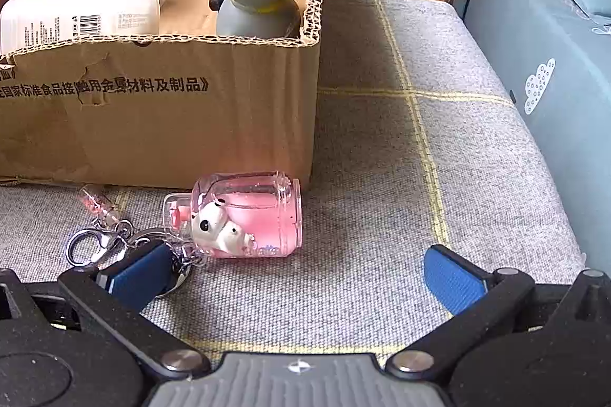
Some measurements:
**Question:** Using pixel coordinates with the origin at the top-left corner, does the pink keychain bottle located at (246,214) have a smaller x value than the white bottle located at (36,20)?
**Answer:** No

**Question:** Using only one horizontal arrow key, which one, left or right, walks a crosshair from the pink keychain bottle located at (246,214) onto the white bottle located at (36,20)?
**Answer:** Left

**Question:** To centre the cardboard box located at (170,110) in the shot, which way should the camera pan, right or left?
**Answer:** Left

